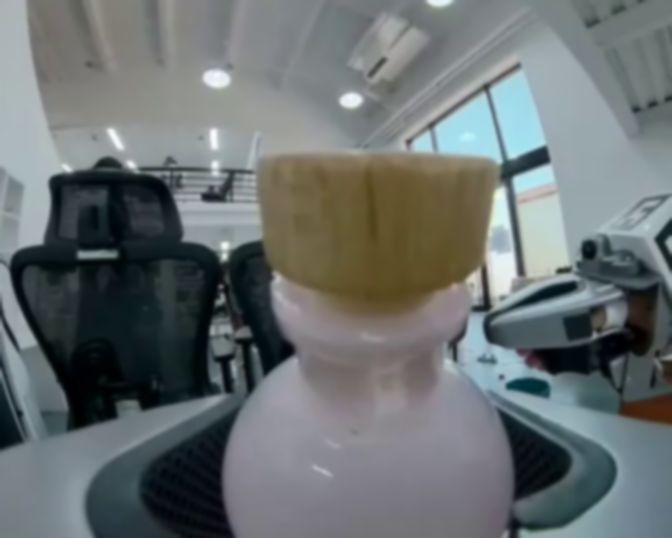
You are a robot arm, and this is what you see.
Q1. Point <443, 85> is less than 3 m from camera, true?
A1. no

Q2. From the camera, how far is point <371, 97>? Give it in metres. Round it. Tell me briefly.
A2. Its depth is about 5.8 m.

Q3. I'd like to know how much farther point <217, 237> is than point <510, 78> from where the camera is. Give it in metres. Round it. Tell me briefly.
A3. Point <217, 237> sits 1.9 m further back.

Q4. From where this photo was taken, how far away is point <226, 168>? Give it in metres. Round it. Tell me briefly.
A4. Its depth is about 5.7 m.

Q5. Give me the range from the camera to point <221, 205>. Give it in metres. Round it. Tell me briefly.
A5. Roughly 5.4 m.

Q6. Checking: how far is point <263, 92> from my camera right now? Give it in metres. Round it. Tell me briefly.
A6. The camera is 5.3 m from point <263, 92>.

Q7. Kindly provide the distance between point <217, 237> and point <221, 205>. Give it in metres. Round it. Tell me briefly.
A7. 0.7 m or so.

